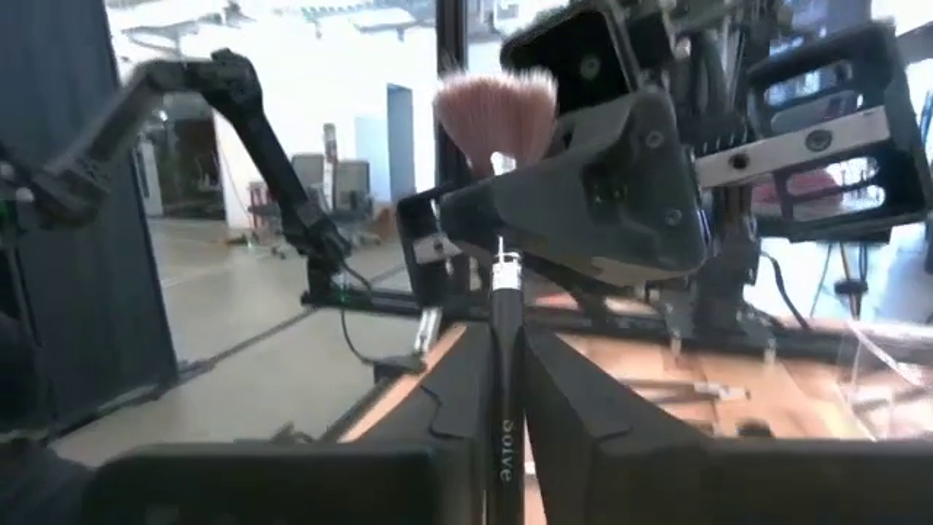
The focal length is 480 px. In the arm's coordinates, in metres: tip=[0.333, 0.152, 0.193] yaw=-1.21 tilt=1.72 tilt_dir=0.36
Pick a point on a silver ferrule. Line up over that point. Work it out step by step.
Silver ferrule: pixel (503, 273)
Where the gripper would land: (507, 346)
Gap right in the image ≈ -0.001 m
Gap up in the image ≈ 0.005 m
Image right, in the arm's axes = (cos(yaw), sin(yaw)) = (cos(-1.21), sin(-1.21)) = (0.353, -0.936)
Image up, in the arm's axes = (-sin(yaw), cos(yaw)) = (0.936, 0.353)
Move = gap right · image right + gap up · image up = -0.001 · (0.353, -0.936) + 0.005 · (0.936, 0.353) = (0.004, 0.003) m
Goal = tip + move = (0.333, 0.152) + (0.004, 0.003) = (0.337, 0.155) m
Length of the move = √(0.004² + 0.003²) = 0.005 m
Lined up before moving (within 0.02 m)? 0.005 < 0.02, so yes
